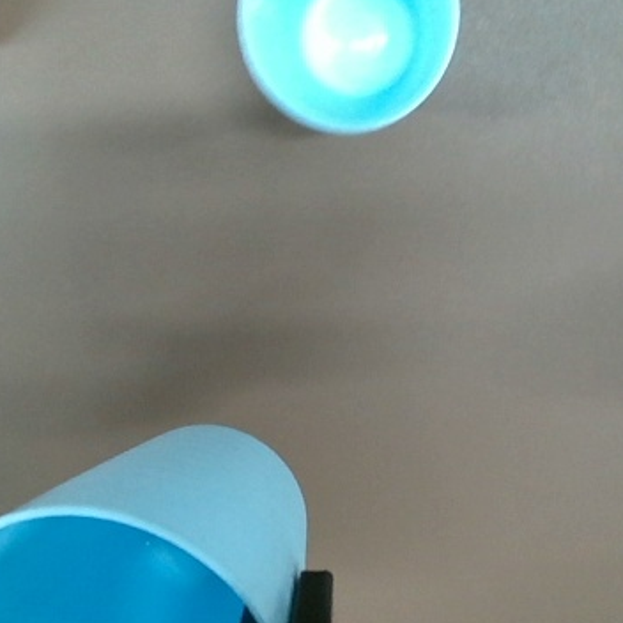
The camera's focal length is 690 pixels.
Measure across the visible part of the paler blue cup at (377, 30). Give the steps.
Actual size ≈ 8.6 cm
Opposite edges: (238, 30), (457, 30)
Size in pixels = 457 - 238 = 219 px
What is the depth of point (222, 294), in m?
0.36
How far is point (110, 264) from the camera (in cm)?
36.2
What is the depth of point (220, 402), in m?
0.39
